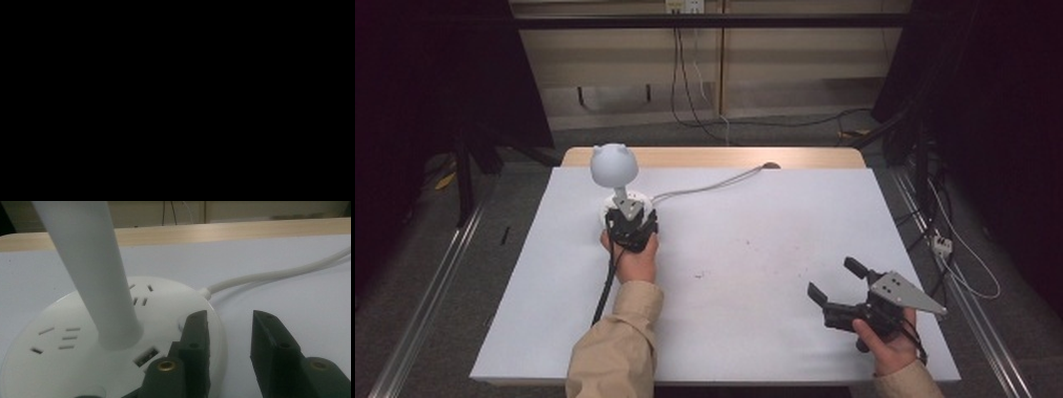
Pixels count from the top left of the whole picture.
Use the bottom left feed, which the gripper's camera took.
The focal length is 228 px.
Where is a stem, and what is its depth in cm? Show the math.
Location: (95, 269)
Edges: (68, 273), (118, 248)
Apparent size = sqrt((118 - 68)^2 + (273 - 248)^2) = 56 px
True size: about 2.2 cm
Depth = focal length * true size / apparent size = 228 * 2.2 / 56 = 9.0 cm
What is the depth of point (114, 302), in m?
0.101
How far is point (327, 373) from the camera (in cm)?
6.6
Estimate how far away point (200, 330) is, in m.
0.088
